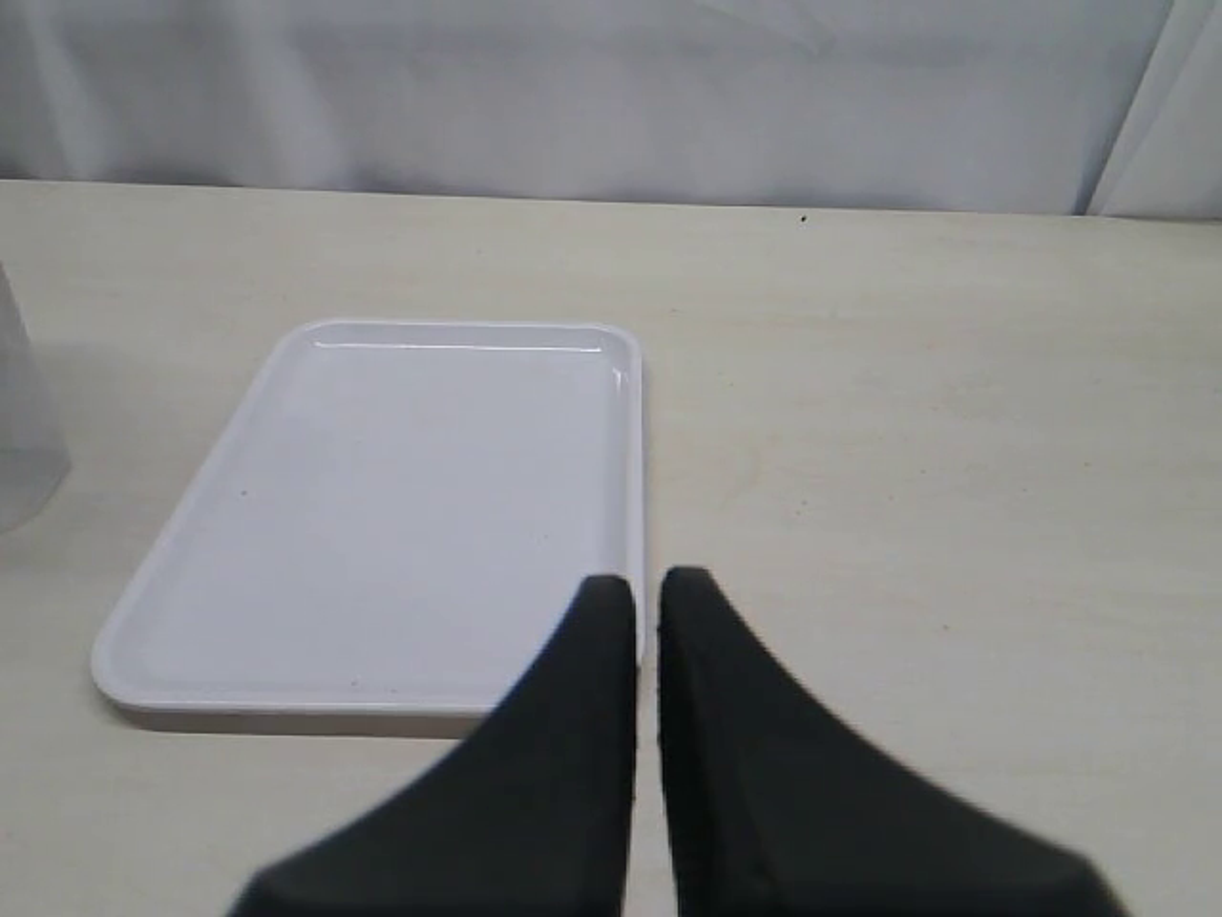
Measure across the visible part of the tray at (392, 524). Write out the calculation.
Actual size ≈ 20.0 cm
Opposite edges: (172, 516), (642, 522)
Apparent size = √((642 - 172)² + (522 - 516)²) = 470 px
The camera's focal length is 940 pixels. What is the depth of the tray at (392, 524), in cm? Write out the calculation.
Distance = focal length · actual size / apparent size = 940 · 20.0 / 470 = 40.0 cm
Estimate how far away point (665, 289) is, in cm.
61.1
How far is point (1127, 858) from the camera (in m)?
0.300
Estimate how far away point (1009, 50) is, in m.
0.656
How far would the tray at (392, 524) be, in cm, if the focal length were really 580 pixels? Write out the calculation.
Distance = focal length · actual size / apparent size = 580 · 20.0 / 470 = 24.7 cm
